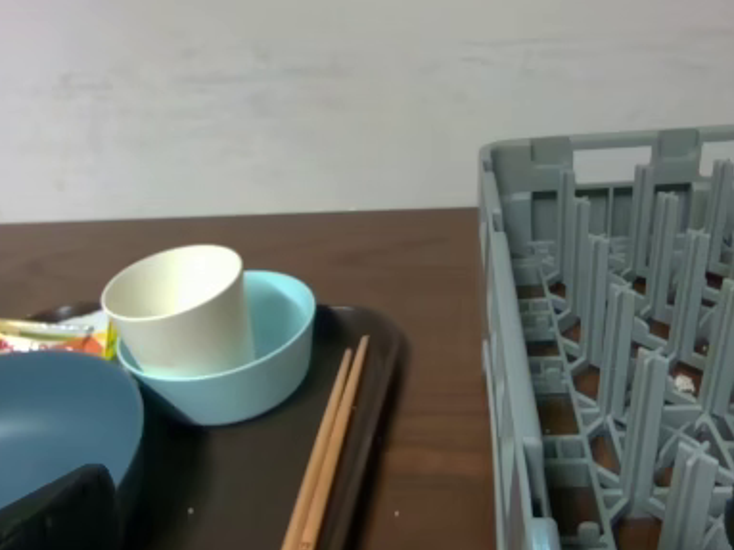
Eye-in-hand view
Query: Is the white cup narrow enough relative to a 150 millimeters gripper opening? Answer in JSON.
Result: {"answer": true}
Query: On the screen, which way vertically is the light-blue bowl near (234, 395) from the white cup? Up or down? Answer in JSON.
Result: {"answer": "down"}
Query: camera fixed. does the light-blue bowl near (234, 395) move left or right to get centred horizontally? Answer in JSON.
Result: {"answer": "right"}
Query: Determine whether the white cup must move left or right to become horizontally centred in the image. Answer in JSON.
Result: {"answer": "right"}
